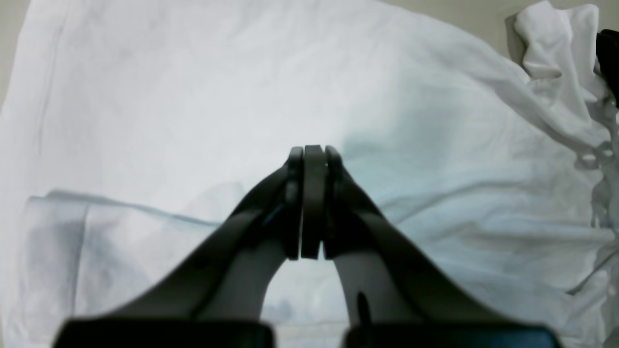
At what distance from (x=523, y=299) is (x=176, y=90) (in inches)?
14.55

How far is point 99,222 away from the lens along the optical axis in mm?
173

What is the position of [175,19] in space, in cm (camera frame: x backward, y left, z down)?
(-18.7, 10.0, -11.3)

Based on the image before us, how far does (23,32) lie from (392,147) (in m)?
0.27

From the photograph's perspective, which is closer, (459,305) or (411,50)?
(459,305)

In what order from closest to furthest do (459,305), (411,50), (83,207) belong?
1. (459,305)
2. (83,207)
3. (411,50)

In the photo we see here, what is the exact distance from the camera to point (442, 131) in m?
0.25

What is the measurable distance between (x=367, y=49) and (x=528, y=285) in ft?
0.94

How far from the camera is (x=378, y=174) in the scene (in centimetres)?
23.3

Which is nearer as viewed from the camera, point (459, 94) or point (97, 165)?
point (97, 165)

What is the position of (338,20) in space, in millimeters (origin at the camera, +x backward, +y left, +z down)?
(-227, -21, -136)

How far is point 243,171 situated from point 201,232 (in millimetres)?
53

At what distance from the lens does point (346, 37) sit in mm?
228

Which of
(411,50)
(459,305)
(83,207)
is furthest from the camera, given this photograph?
(411,50)

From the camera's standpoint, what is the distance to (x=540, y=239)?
276 mm

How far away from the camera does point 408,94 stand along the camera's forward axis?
0.24 metres

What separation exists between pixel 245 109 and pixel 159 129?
0.203 ft

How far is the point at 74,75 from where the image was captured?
170mm

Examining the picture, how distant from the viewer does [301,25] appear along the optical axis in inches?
8.53

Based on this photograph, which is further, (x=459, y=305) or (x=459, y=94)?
(x=459, y=94)

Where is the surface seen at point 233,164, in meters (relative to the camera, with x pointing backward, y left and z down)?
(-0.201, 0.062, -0.010)

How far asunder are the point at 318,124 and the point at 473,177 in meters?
0.16

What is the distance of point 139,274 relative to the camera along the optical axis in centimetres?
17.6
